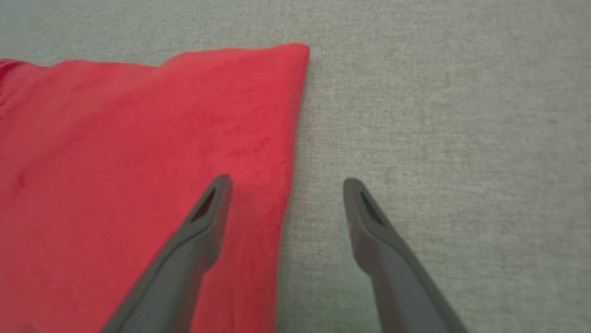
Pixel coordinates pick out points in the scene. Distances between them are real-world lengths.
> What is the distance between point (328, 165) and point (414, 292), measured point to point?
The vector from point (328, 165) to point (414, 292) has a length of 7.8 cm.
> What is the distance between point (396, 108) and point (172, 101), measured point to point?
The vector from point (396, 108) to point (172, 101) has a length of 11.1 cm.
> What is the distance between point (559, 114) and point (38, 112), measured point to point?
The vector from point (559, 114) to point (38, 112) has a length of 26.9 cm.
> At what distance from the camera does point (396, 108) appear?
The z-distance from the camera to point (396, 108) is 14.3 cm.
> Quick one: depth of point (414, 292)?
By my estimate, point (414, 292) is 6.8 cm from the camera.
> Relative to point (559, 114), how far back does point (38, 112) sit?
The additional distance from the camera to point (38, 112), beyond point (559, 114), is 2.7 cm.
